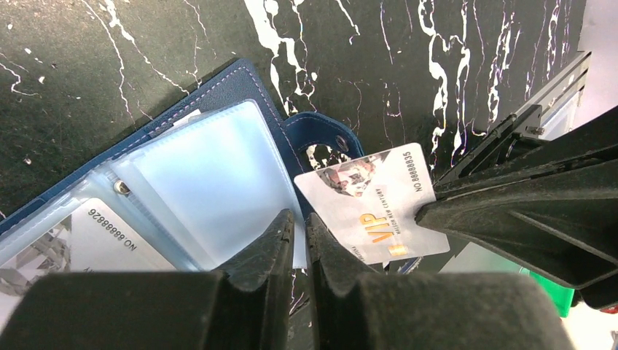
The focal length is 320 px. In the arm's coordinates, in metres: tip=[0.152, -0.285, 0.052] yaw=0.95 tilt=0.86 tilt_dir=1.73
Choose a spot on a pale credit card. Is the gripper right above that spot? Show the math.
Pale credit card: pixel (367, 193)
Where the gripper would land: (256, 193)
Gap right in the image ≈ 0.019 m
Gap up in the image ≈ 0.013 m
Image right, in the arm's axes = (cos(yaw), sin(yaw)) = (cos(0.95), sin(0.95)) = (0.582, 0.813)
Image up, in the arm's axes = (-sin(yaw), cos(yaw)) = (-0.813, 0.582)
Move = gap right × image right + gap up × image up = 0.019 × (0.582, 0.813) + 0.013 × (-0.813, 0.582) = (0.000, 0.023) m
Goal = tip + move = (0.152, -0.285) + (0.000, 0.023) = (0.152, -0.262) m
Distance to move = √(0.000² + 0.023²) = 0.023 m
Lined up (within 0.02 m)? 0.023 ≥ 0.02, so no
